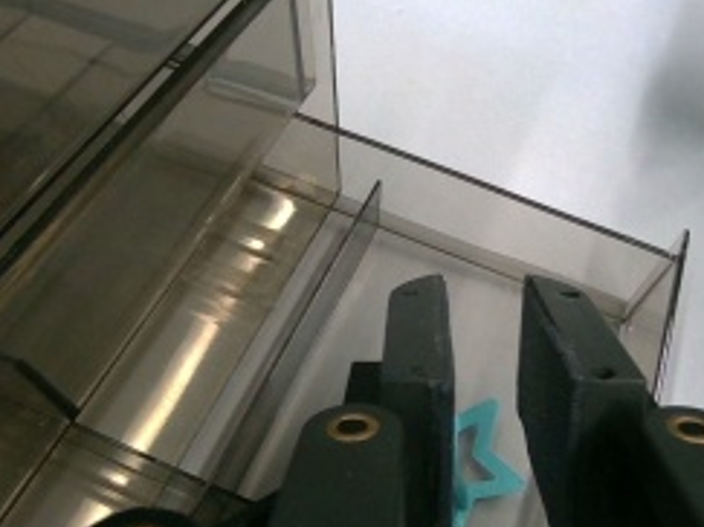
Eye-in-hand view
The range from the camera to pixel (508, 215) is 13.3 cm.
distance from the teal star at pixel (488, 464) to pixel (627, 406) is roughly 6.3 cm
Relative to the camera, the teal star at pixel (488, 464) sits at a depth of 12.3 cm.
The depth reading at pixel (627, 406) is 6.5 cm.
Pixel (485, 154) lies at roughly 17.6 cm from the camera.
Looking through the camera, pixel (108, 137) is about 8.2 cm away.
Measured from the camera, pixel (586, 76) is 19.4 cm away.
